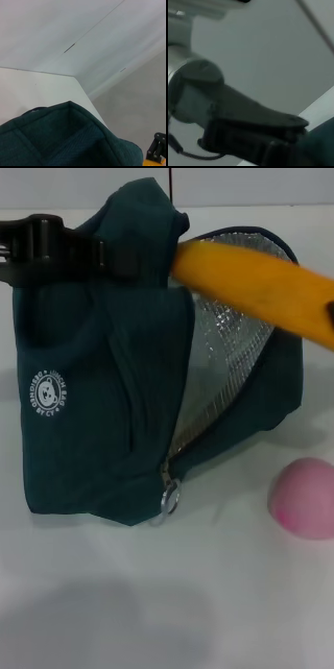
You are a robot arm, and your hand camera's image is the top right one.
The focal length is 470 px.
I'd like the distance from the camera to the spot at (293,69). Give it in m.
I'd say 1.45 m.
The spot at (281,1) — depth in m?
About 1.36 m from the camera.
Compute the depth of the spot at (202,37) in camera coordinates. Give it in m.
Close to 1.36 m.
